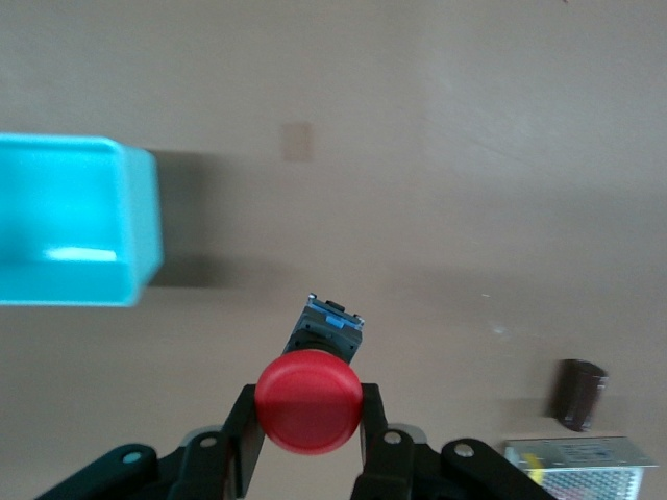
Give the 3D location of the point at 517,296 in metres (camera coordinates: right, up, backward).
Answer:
(0.164, -0.038, -0.365)

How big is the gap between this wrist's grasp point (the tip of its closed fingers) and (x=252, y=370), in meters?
0.218

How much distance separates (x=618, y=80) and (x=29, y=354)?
21.45 inches

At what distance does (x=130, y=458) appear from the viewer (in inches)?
4.15

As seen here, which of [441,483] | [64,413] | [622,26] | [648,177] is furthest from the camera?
[64,413]

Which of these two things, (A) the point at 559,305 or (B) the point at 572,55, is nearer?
(B) the point at 572,55

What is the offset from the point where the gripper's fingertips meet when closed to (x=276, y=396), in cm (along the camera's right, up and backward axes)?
(-1.0, 1.3, 2.6)

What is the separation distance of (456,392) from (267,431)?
291 millimetres

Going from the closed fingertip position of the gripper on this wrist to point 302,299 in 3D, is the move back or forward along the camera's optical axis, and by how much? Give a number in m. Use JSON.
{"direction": "forward", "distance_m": 0.189}

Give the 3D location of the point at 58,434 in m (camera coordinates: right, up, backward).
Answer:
(-0.258, -0.168, -0.372)

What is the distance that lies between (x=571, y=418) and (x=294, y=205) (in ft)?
1.072

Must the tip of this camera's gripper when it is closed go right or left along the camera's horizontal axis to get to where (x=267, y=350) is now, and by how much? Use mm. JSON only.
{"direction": "left", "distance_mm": 52}

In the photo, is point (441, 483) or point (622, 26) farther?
point (622, 26)

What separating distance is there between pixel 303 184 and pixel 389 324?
14.5cm

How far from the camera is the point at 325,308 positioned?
189mm

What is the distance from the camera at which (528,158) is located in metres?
0.333

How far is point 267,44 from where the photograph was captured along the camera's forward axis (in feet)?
0.977

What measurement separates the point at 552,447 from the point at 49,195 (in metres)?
0.511

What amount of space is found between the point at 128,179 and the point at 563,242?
348mm

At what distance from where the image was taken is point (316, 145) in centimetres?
31.9

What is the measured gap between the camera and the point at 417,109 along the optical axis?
31.7 cm

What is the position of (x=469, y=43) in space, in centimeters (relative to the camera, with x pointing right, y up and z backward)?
(10.1, 16.2, -30.6)

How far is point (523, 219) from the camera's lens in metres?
0.346

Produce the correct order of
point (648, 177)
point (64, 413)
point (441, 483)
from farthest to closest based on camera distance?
point (64, 413), point (648, 177), point (441, 483)

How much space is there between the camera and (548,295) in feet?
1.203

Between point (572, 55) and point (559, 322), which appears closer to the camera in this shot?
point (572, 55)

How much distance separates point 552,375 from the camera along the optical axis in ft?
1.279
